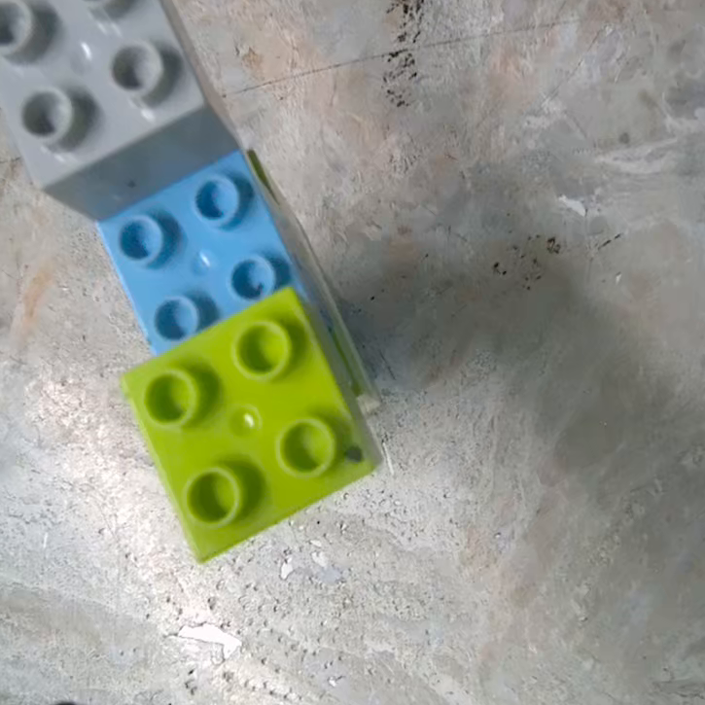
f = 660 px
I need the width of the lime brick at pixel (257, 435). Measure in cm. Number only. 3.2
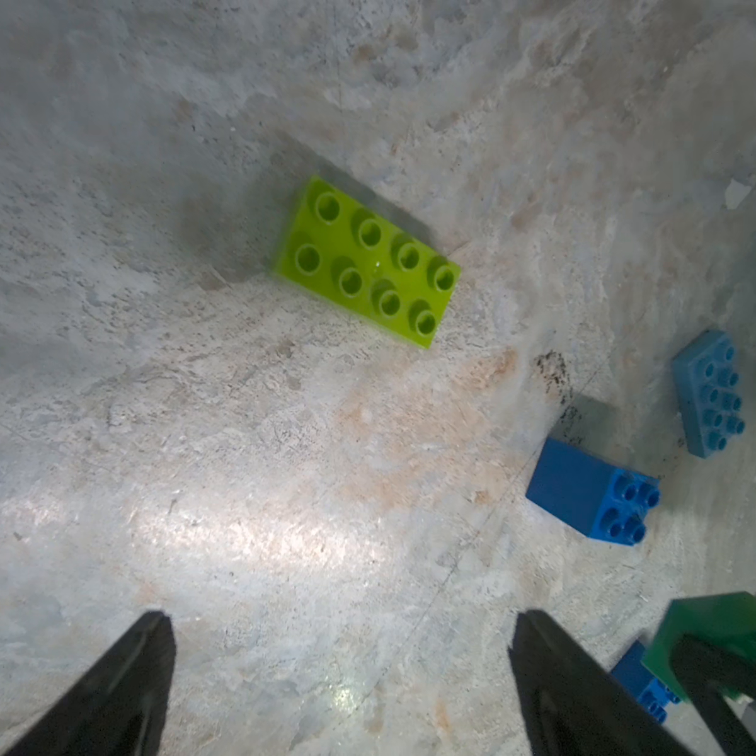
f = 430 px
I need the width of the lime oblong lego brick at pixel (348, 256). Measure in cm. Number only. 3.2
